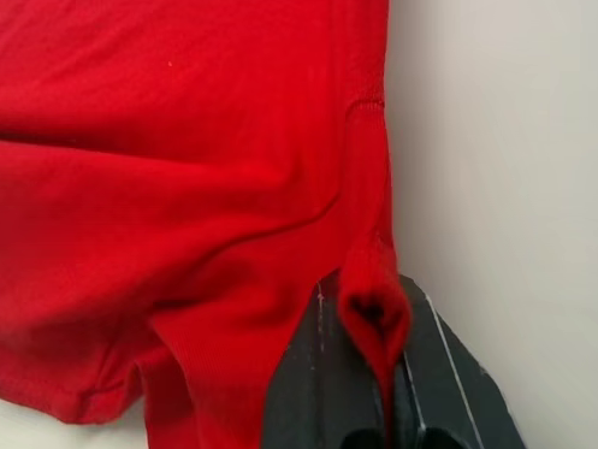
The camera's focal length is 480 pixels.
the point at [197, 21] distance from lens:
16.3 centimeters
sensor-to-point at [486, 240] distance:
10.8 centimeters
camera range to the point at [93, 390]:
12.6 centimeters
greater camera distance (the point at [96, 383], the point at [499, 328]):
the point at [96, 383]
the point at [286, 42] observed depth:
14.4 centimeters
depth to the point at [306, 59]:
13.8 centimeters
